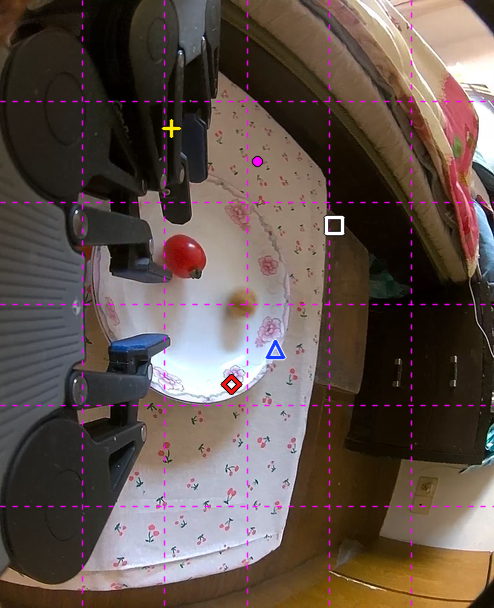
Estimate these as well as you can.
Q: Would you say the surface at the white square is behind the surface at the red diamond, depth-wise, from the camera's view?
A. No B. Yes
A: B.
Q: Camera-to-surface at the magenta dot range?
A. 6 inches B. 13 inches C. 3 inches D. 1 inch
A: B.
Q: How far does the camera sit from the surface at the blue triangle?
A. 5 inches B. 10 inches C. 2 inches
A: B.
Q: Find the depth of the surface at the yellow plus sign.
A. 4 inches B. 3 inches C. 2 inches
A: A.
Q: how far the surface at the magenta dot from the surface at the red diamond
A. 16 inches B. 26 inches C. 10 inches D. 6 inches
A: C.
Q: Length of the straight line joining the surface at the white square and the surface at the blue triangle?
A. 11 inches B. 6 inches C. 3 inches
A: A.
